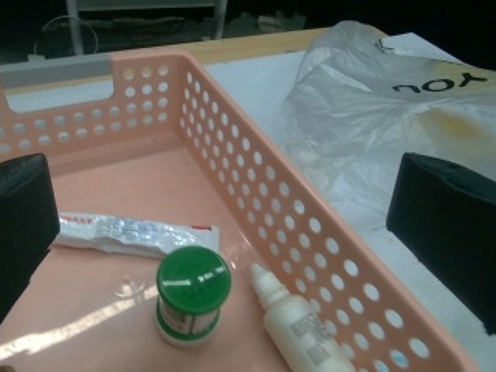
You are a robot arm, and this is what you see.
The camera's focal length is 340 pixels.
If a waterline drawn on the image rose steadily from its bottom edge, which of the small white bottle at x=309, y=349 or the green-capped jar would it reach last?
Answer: The green-capped jar.
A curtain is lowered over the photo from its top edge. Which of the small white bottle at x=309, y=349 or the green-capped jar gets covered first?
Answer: The green-capped jar.
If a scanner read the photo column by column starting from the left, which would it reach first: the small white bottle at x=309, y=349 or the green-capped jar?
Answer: The green-capped jar.
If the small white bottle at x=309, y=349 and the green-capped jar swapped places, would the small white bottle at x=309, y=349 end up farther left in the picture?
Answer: Yes.
